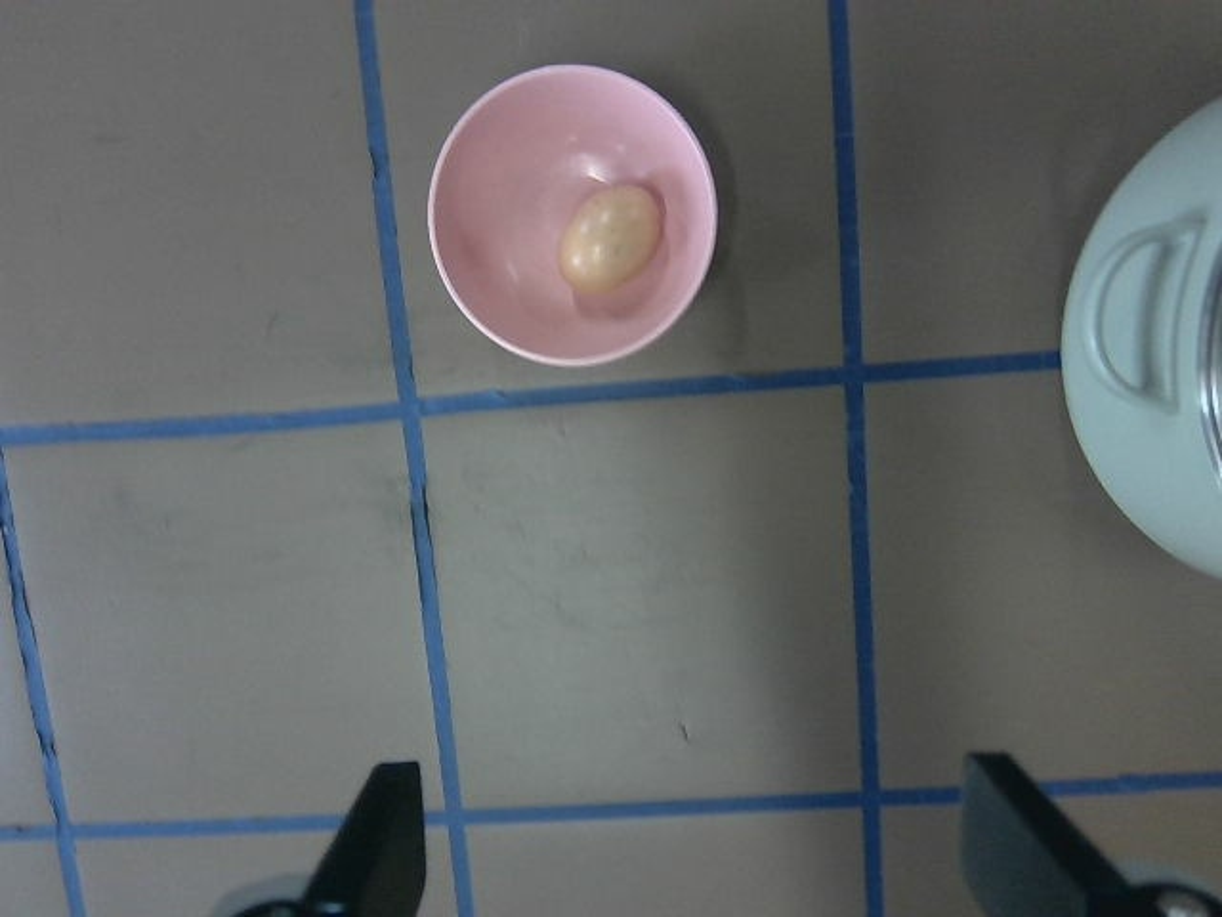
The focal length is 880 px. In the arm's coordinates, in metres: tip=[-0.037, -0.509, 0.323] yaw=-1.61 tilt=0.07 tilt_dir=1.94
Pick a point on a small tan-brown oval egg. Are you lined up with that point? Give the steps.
Small tan-brown oval egg: pixel (608, 243)
Where the gripper would land: (676, 488)
Error right in the image ≈ -0.033 m
Error up in the image ≈ 0.126 m
Image right, in the arm's axes = (cos(yaw), sin(yaw)) = (cos(-1.61), sin(-1.61)) = (-0.039, -0.999)
Image up, in the arm's axes = (-sin(yaw), cos(yaw)) = (0.999, -0.039)
Move = error right × image right + error up × image up = -0.033 × (-0.039, -0.999) + 0.126 × (0.999, -0.039) = (0.127, 0.028) m
New position = tip + move = (-0.037, -0.509) + (0.127, 0.028) = (0.090, -0.481) m
Distance to move = √(0.127² + 0.028²) = 0.130 m
Lined up (within 0.02 m)? 0.130 ≥ 0.02, so no
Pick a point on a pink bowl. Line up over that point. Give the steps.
Pink bowl: pixel (566, 132)
Where the gripper would land: (676, 488)
Error right in the image ≈ -0.054 m
Error up in the image ≈ 0.181 m
Image right, in the arm's axes = (cos(yaw), sin(yaw)) = (cos(-1.61), sin(-1.61)) = (-0.039, -0.999)
Image up, in the arm's axes = (-sin(yaw), cos(yaw)) = (0.999, -0.039)
Move = error right × image right + error up × image up = -0.054 × (-0.039, -0.999) + 0.181 × (0.999, -0.039) = (0.183, 0.047) m
New position = tip + move = (-0.037, -0.509) + (0.183, 0.047) = (0.146, -0.462) m
Distance to move = √(0.183² + 0.047²) = 0.189 m
Lined up already (within 0.02 m)? 0.189 ≥ 0.02, so no
